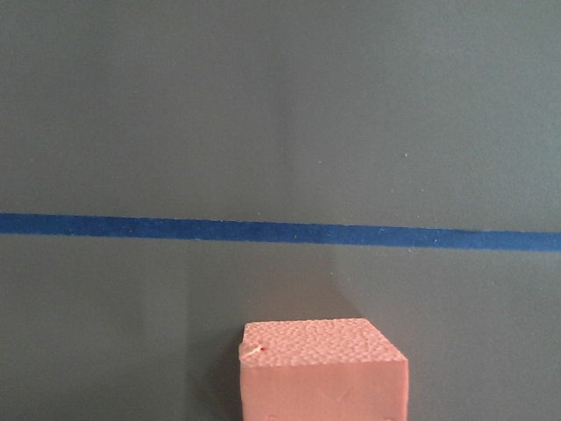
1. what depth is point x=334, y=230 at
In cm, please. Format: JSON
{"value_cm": 19.9}
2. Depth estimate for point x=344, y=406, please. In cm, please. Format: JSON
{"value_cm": 13.7}
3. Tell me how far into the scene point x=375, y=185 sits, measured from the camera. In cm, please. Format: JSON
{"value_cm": 20.0}
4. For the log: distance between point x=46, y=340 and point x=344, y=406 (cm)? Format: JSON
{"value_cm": 14.2}
